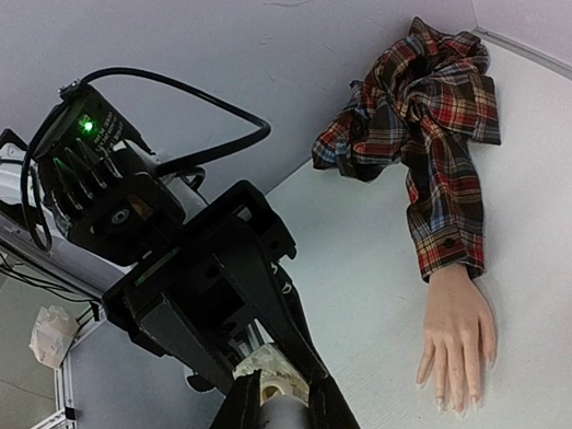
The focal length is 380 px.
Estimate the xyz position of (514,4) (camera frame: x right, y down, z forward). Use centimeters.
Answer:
(44.9, -40.5, 56.4)

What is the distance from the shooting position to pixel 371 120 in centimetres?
59.8

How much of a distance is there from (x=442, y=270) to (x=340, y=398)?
410 mm

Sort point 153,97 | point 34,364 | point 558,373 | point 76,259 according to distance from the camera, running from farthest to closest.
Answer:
point 34,364, point 76,259, point 153,97, point 558,373

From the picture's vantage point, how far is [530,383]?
0.348m

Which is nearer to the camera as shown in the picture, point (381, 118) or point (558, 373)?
point (558, 373)

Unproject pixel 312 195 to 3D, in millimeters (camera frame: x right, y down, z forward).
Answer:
(48, -35, 686)

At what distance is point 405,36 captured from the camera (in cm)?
67.0

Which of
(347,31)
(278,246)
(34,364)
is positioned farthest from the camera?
(34,364)

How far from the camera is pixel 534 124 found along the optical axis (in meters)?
0.516

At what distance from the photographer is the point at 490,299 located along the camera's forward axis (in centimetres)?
42.9

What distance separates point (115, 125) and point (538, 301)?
0.487 m

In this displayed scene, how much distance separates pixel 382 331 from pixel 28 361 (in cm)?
161.3

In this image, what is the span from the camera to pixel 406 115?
569mm

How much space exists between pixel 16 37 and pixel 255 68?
15.63 inches

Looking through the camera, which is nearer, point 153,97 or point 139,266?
point 139,266

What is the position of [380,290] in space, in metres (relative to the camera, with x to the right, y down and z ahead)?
(0.134, 0.109, 0.521)

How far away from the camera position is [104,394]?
671 mm

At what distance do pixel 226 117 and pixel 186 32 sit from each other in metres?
0.169

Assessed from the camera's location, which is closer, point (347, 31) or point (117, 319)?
point (117, 319)

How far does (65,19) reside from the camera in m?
0.436

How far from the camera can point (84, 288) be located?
0.725 m

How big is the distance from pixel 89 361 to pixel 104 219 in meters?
0.827
